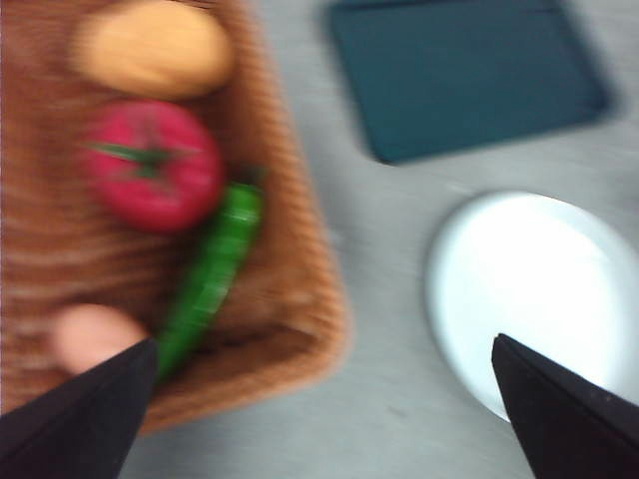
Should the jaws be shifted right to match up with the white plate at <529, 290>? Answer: yes
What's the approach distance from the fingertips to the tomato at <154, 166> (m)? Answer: 0.167 meters
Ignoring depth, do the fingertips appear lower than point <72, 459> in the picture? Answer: no
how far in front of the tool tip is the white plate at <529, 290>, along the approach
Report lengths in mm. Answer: 229 millimeters
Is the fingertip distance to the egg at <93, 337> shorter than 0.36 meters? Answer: yes
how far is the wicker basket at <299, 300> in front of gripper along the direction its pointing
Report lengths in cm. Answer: 16.4 centimeters
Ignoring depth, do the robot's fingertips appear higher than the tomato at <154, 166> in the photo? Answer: no
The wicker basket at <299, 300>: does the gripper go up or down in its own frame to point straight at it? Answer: down
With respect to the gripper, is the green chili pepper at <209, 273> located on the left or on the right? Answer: left
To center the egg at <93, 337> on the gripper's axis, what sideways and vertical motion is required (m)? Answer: 0.137 meters to the left; 0.075 meters down
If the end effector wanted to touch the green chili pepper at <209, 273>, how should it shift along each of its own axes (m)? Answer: 0.078 meters to the left; 0.054 meters down; 0.165 meters forward
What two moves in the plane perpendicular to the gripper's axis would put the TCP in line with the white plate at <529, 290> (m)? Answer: 0.164 meters to the right; 0.098 meters down
